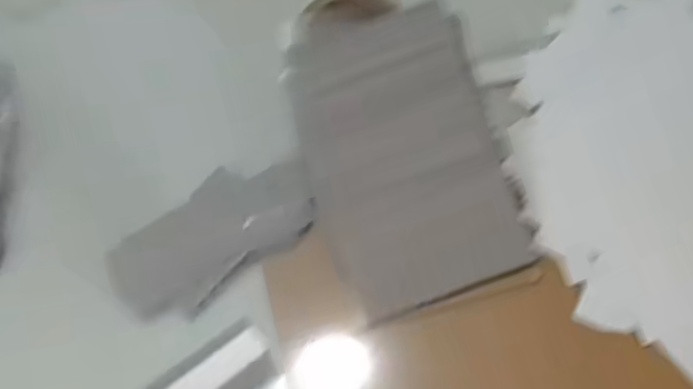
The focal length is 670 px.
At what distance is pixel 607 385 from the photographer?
1.411ft

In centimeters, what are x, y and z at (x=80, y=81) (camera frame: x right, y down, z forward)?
(-23.7, -10.2, 61.9)

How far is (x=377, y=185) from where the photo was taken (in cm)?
45.6

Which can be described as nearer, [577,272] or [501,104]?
[577,272]

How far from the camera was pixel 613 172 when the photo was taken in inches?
19.86

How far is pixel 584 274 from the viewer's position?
44.8 centimetres

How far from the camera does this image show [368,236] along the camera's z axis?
45.9cm

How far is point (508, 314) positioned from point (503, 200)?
3.10 inches

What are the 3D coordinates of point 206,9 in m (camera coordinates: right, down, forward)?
(-0.140, -0.187, 0.679)

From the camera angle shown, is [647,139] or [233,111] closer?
[647,139]

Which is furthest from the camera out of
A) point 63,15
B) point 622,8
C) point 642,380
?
point 63,15

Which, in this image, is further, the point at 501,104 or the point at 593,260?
the point at 501,104

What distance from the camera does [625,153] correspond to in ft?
1.693

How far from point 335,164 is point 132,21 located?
310 mm

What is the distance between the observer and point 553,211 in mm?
483

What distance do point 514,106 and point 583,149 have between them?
6.5 cm

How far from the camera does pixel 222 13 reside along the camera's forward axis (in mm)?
683

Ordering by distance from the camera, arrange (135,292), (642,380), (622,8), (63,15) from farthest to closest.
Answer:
(63,15)
(622,8)
(135,292)
(642,380)

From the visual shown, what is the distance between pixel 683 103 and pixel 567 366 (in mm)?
242

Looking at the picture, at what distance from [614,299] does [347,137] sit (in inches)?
8.31

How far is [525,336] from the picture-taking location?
44.6 cm

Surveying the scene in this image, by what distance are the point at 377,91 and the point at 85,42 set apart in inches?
12.73

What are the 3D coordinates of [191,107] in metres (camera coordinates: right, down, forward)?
(-0.150, -0.085, 0.663)
